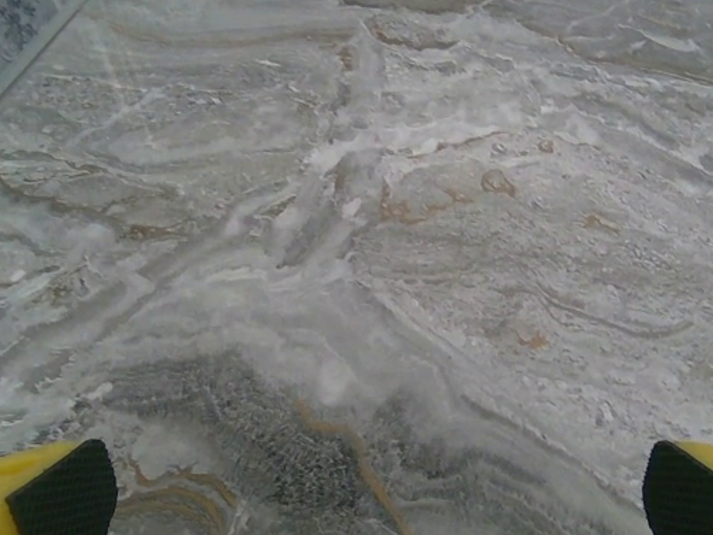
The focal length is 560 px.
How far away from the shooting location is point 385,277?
0.661ft

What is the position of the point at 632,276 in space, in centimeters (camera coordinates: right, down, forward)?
(10.0, 0.3, 19.9)

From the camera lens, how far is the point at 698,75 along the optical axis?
275 millimetres

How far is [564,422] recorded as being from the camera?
16.6cm

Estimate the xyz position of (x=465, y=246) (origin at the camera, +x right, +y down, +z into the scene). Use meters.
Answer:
(0.041, -0.008, 0.210)

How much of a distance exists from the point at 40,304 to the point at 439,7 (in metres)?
0.26

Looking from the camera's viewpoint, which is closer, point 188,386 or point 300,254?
point 188,386

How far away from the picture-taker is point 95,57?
0.978ft

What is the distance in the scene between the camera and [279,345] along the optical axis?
0.608 ft

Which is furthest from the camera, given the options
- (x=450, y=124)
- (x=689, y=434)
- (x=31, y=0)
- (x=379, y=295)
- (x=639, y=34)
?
(x=31, y=0)

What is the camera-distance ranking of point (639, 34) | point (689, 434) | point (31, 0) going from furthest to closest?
point (31, 0) → point (639, 34) → point (689, 434)

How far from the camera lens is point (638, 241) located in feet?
0.68

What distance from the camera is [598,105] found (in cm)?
26.2

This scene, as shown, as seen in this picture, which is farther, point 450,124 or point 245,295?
point 450,124

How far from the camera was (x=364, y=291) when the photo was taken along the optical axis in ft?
0.65

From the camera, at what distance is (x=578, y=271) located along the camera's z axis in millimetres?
200

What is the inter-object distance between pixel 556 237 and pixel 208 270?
13.1 cm

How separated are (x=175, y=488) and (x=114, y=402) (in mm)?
36

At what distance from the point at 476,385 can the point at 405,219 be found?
7.4cm

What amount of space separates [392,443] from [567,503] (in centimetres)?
5.1

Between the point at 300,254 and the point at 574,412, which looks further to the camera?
the point at 300,254

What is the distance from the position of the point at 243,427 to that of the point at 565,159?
172 millimetres

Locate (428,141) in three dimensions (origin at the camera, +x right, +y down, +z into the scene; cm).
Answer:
(3.2, -5.6, 24.8)
